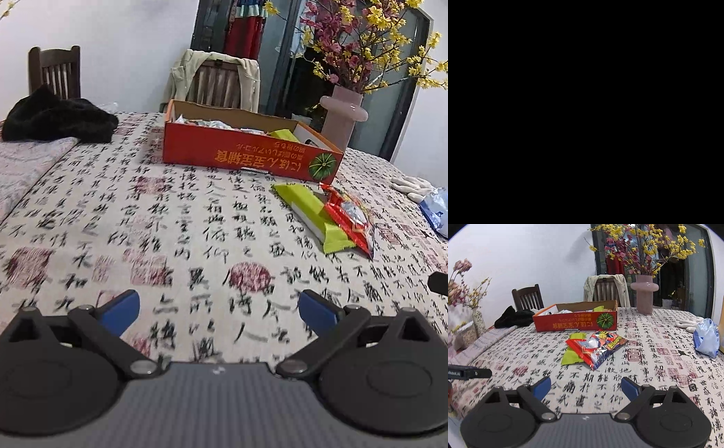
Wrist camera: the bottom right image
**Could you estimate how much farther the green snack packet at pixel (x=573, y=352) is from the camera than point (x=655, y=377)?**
Around 74 mm

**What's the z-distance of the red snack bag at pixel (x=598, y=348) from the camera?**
Around 290 mm

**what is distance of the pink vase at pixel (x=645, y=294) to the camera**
Around 543 mm

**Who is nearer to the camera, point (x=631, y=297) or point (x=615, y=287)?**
Point (x=615, y=287)

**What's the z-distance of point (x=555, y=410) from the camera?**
Around 189 mm

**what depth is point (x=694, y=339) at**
Around 310 mm

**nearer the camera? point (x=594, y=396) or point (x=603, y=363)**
Point (x=594, y=396)

